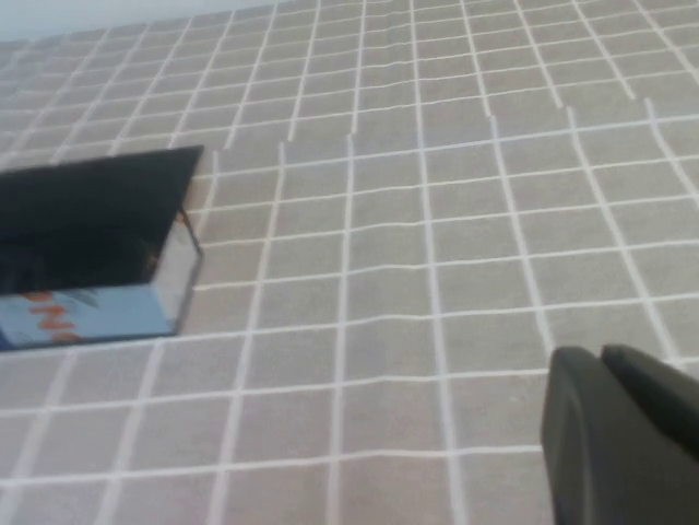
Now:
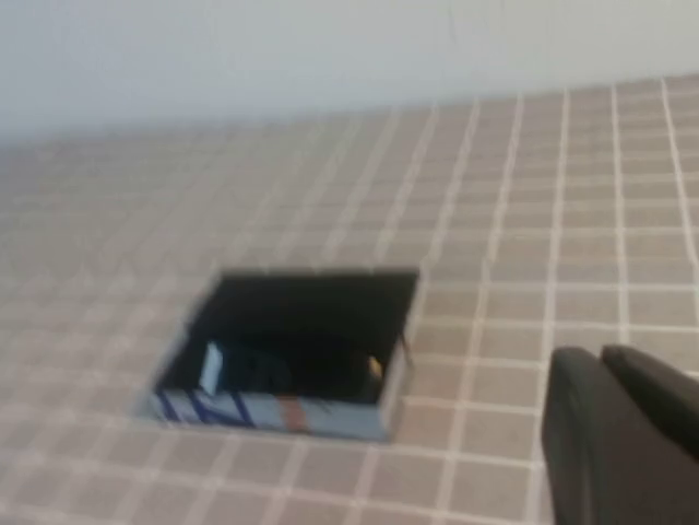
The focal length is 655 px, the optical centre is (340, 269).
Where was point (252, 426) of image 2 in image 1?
[9, 344]
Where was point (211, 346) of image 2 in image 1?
out of view
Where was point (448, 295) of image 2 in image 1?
[245, 184]
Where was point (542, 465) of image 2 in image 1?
[350, 323]
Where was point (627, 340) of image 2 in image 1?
[428, 196]
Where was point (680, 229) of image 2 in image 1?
[477, 96]
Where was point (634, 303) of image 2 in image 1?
[433, 163]
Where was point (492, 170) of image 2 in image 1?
[290, 67]
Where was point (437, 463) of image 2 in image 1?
[233, 342]
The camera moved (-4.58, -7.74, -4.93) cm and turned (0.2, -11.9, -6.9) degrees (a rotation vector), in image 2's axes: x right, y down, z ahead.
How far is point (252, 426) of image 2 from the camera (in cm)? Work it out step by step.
Match in image 1: (9, 344)
Lens distortion: small
Corrected for the turn = (9, 344) rotated by (-0.2, 11.9, 6.9) degrees = (159, 311)
Shift in y = 311 − 426 = -115 px
Pixels from centre = 311 − 269 = 42 px
Depth = (focal length × move down − pixels from centre × move ahead) / shift = (655 × (-7.74) − 42 × (-4.93)) / (-115) = (-5069.7 − (-207.06)) / (-115) = -4862.64 / (-115) = 42.3 cm
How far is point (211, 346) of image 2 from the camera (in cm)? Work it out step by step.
Match in image 1: out of view, so can't triangulate
Depth by eye ≈ 43.7 cm
